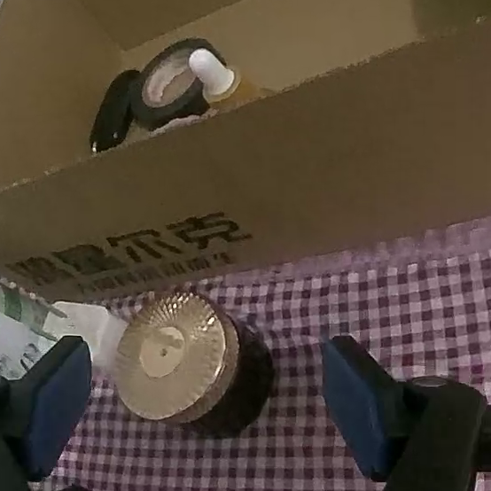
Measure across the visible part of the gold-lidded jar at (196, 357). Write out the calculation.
Real span ≈ 5.0 cm
Edge pixels: (180, 424), (211, 303)
Apparent span = √((211 − 180)² + (424 − 303)²) = 125 px
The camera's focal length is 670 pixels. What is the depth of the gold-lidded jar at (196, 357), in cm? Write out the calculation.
Depth = focal length × real span ÷ apparent span = 670 × 5.0 ÷ 125 = 26.8 cm
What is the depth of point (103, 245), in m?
0.313
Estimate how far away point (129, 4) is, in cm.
45.9
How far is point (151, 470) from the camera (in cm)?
29.5
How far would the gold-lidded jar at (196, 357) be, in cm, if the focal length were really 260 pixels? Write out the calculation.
Depth = focal length × real span ÷ apparent span = 260 × 5.0 ÷ 125 = 10.4 cm
